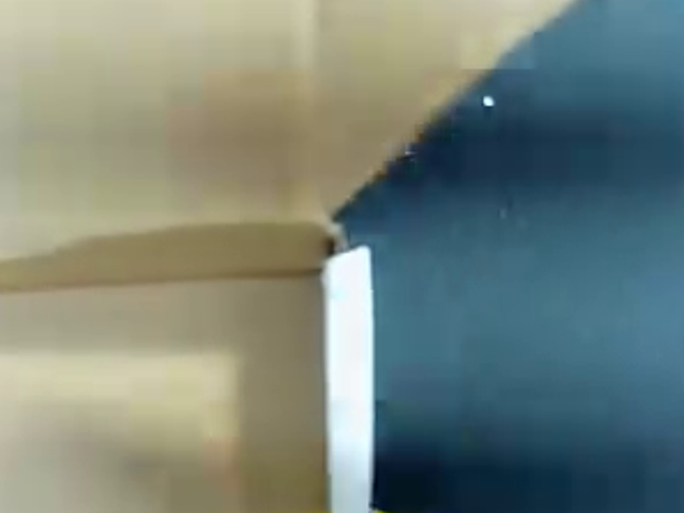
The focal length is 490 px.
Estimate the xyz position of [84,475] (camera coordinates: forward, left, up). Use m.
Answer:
(0.113, 0.075, -0.060)

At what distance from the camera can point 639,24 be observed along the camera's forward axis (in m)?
0.105

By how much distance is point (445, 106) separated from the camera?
0.105m

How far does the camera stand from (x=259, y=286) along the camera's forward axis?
4.56 inches

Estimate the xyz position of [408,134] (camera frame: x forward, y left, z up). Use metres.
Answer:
(0.105, -0.015, 0.027)

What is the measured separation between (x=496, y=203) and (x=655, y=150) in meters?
0.048

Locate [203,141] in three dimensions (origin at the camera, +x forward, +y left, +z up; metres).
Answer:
(0.109, 0.032, 0.028)

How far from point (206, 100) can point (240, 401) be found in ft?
0.244

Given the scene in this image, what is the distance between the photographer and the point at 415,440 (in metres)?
0.101

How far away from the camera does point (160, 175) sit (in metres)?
0.110

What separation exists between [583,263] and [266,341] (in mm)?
78

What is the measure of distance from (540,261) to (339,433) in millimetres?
60

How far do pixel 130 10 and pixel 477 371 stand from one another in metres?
0.126

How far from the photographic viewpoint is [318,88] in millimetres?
106

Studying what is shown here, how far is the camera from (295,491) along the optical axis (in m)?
0.111

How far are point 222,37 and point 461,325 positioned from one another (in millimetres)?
88

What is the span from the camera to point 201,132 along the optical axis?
0.357 ft

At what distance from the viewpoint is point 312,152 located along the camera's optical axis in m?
0.105
